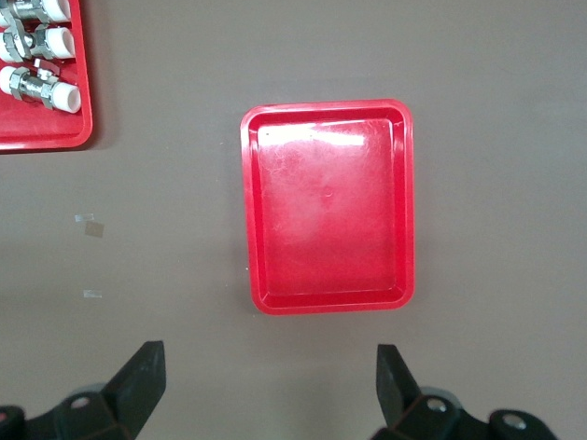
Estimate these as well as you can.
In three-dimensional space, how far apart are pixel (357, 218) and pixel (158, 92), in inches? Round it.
15 inches.
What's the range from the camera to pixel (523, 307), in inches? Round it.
24 inches.
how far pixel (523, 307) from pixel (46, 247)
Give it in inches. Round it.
32 inches.
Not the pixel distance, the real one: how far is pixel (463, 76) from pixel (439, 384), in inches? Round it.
21 inches.
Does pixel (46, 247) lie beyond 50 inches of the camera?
No.
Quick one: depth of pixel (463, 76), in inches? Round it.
22 inches.
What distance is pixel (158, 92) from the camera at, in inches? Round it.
23 inches.
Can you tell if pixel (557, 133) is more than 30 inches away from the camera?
No.
